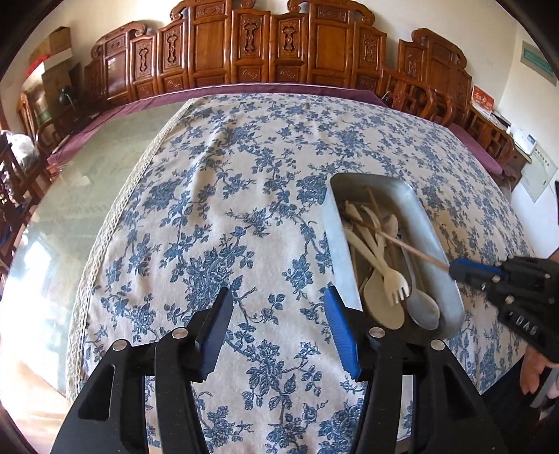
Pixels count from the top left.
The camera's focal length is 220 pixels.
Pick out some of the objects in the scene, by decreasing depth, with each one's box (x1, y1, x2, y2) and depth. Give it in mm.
wooden chair: [376, 67, 437, 119], 788 mm
floral tablecloth: [67, 94, 531, 454], 296 mm
metal tray: [322, 173, 465, 345], 272 mm
beige plastic fork: [346, 203, 409, 305], 195 mm
beige plastic spoon: [363, 269, 405, 330], 183 mm
metal spoon: [382, 214, 440, 330], 182 mm

